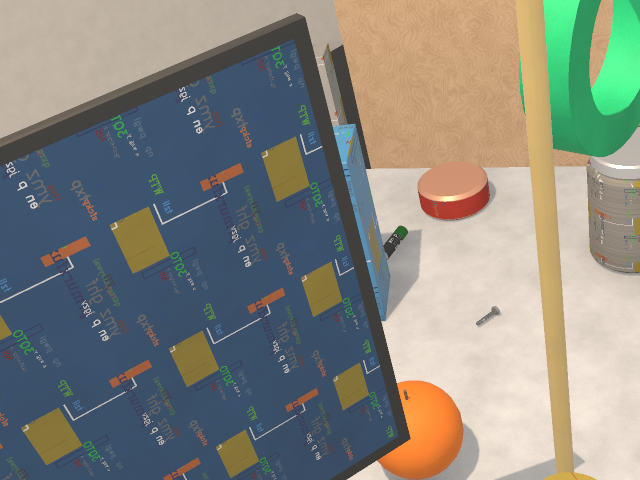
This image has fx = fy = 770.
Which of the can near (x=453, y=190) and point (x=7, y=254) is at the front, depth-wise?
Should be point (x=7, y=254).
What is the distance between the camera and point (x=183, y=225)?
About 39.8 centimetres.
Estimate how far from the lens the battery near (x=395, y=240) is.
That's 89.8 centimetres.
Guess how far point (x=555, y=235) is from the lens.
Around 35.4 centimetres.
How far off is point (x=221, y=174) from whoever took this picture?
About 39.6 centimetres from the camera.
